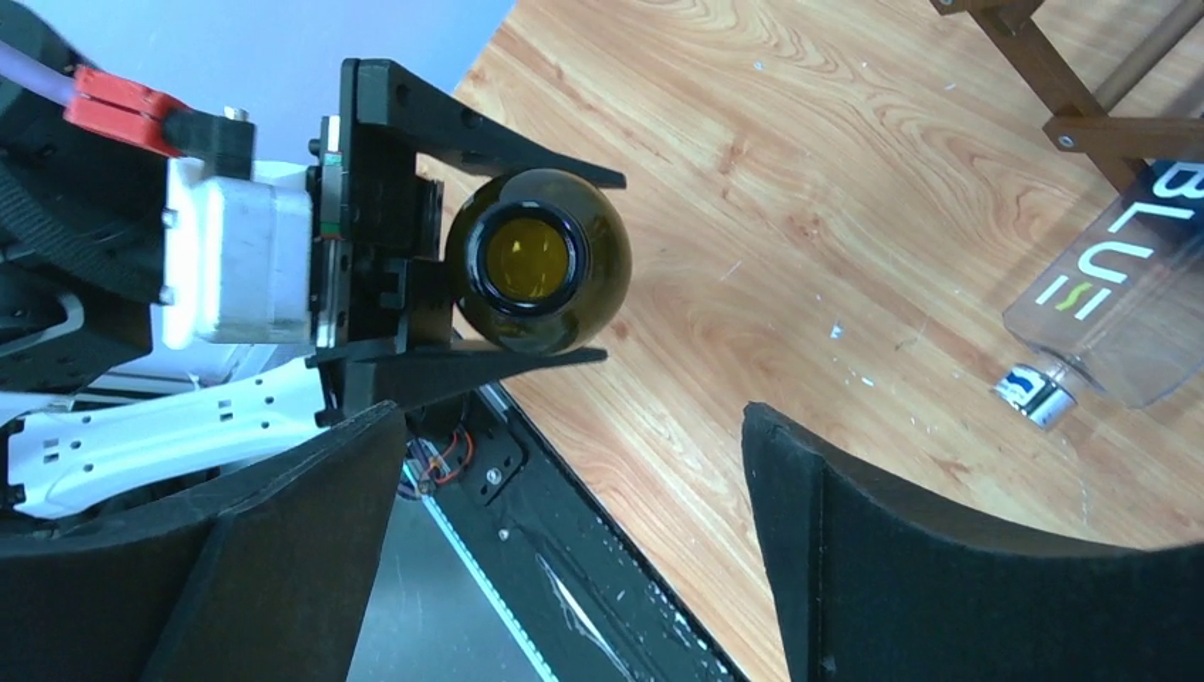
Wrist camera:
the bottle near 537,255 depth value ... 21.9 centimeters
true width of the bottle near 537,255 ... 6.8 centimeters
